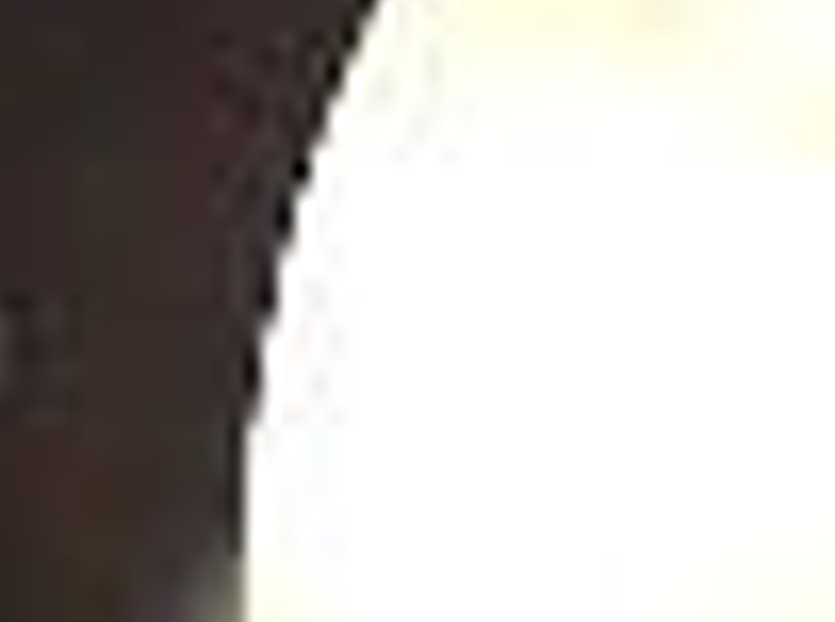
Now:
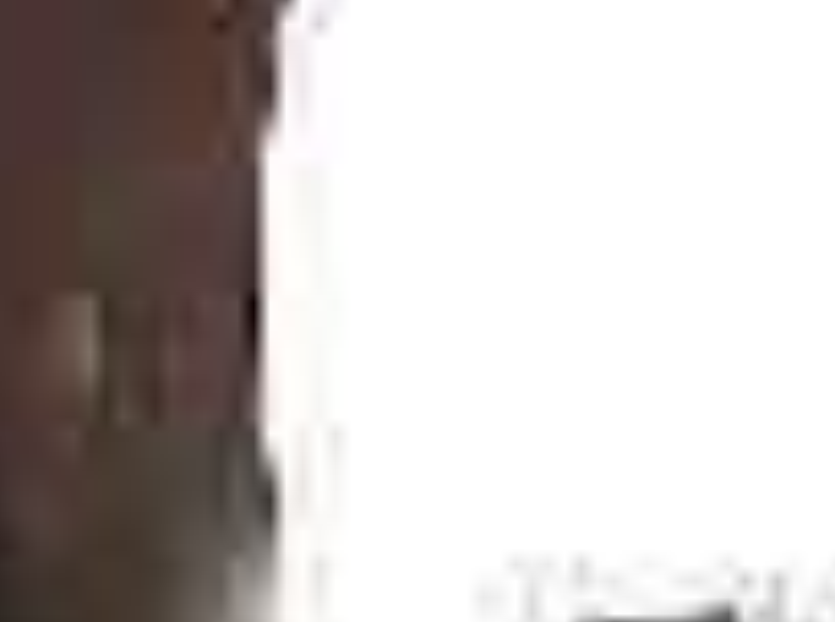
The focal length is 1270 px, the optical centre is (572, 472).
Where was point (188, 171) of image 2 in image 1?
[156, 209]
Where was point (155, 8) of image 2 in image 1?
[143, 43]
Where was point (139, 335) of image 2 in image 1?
[51, 359]
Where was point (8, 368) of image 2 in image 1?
out of view
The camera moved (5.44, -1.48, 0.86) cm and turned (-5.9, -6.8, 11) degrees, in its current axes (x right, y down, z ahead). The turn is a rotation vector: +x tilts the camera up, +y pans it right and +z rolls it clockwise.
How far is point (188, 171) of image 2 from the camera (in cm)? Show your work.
Match in image 1: (156, 209)
Lens distortion: too large to triangulate
Estimated depth ≈ 209.0 cm
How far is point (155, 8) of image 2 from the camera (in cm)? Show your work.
Match in image 1: (143, 43)
Lens distortion: too large to triangulate
Estimated depth ≈ 224.7 cm
